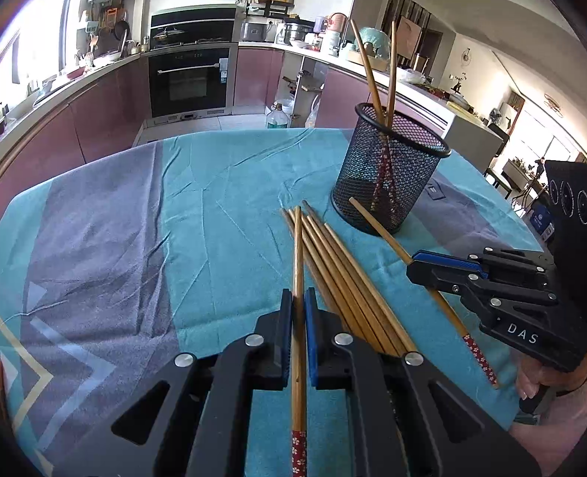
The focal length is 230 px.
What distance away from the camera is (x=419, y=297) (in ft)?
0.52

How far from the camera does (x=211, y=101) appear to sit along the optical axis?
70.55 inches

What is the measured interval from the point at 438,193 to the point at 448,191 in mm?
32

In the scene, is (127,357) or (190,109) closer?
(127,357)

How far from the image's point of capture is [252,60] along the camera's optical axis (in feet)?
5.24

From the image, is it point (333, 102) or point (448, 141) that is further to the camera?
point (333, 102)

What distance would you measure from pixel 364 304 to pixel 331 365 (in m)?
0.08

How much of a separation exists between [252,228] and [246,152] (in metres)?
0.11

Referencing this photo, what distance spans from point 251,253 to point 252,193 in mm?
66

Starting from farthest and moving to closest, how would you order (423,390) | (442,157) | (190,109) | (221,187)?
(190,109), (221,187), (442,157), (423,390)

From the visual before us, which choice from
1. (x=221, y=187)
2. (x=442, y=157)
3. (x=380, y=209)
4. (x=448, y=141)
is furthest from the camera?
(x=448, y=141)

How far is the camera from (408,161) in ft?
0.46

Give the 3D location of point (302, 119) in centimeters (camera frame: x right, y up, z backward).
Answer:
(6.4, 91.1, -159.3)

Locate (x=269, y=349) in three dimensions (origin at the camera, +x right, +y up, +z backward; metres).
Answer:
(-0.009, -0.040, -0.076)

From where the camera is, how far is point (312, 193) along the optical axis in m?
0.22

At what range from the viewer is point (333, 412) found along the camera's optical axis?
100mm

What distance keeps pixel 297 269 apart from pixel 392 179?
0.10 m

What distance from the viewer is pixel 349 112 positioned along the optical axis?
970mm

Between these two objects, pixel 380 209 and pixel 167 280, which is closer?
pixel 167 280

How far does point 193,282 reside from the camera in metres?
0.14

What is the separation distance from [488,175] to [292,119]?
203.3 cm

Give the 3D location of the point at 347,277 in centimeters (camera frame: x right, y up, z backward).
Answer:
(3.8, -2.7, -15.6)

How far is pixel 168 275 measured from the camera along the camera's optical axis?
0.14 m
